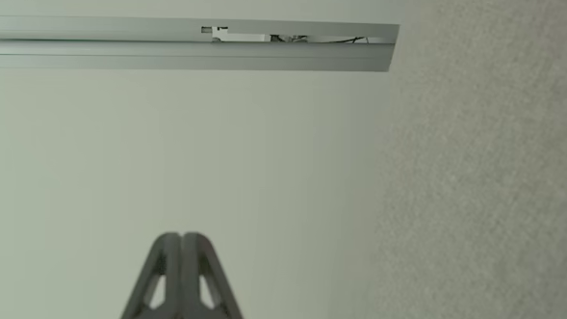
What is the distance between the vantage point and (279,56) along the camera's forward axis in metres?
0.699

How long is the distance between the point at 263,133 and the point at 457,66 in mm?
483

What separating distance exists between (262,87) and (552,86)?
1.748 ft

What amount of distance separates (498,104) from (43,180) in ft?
2.260

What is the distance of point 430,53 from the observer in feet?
1.051

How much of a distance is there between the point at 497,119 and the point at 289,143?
1.747 ft

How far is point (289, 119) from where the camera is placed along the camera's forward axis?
745mm

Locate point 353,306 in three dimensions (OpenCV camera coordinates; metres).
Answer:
(0.062, 0.130, 0.426)

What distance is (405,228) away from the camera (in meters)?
0.328

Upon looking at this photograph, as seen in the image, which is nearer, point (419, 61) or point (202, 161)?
point (419, 61)

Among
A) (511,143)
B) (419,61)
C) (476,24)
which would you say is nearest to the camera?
(511,143)

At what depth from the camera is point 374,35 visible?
70.8 centimetres

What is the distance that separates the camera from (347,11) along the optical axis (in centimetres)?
68.5

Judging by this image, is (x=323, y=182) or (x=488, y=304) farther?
(x=323, y=182)

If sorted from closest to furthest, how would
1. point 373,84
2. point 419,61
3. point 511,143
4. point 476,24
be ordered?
point 511,143, point 476,24, point 419,61, point 373,84

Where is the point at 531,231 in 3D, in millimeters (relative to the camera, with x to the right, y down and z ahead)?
(98, 30, 208)

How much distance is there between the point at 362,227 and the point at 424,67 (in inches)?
5.73

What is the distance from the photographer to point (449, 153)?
0.915 ft

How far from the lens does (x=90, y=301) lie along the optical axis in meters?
0.857

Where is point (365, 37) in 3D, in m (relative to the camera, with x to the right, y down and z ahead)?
(0.107, -0.165, 0.706)

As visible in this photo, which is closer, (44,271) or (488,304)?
(488,304)

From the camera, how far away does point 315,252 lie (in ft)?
2.863

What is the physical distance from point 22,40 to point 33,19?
0.115 feet
